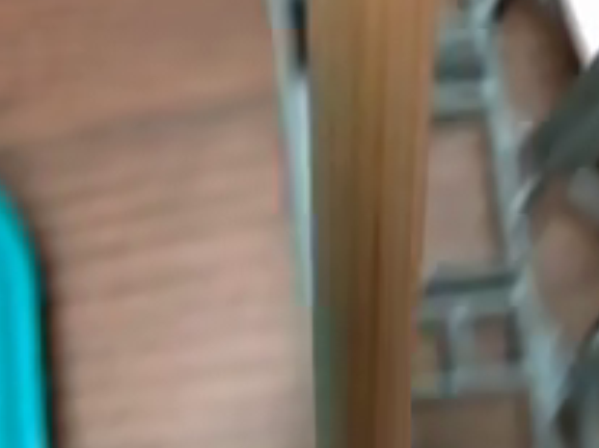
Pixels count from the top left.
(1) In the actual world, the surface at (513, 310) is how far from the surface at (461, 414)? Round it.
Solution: Roughly 3 centimetres.
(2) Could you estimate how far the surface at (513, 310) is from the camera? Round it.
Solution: Somewhere near 23 centimetres.
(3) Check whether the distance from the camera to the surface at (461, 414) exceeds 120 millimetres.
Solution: yep
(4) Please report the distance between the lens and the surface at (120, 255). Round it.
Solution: It's roughly 25 centimetres from the lens.
